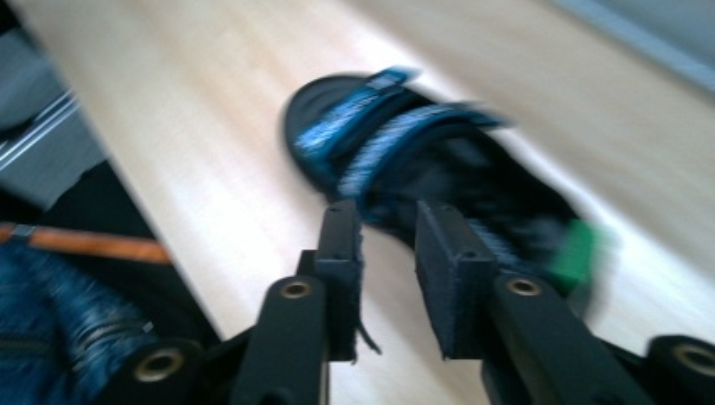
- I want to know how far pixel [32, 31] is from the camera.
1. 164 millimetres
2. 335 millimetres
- 2. 335 millimetres
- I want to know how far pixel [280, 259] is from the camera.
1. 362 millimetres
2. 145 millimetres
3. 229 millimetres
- 3. 229 millimetres
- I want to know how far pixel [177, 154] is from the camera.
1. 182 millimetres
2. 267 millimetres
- 2. 267 millimetres
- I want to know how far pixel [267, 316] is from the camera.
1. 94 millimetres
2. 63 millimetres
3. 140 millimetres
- 2. 63 millimetres
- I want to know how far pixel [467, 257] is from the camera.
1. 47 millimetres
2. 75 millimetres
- 2. 75 millimetres
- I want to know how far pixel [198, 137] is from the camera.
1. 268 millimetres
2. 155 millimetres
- 1. 268 millimetres
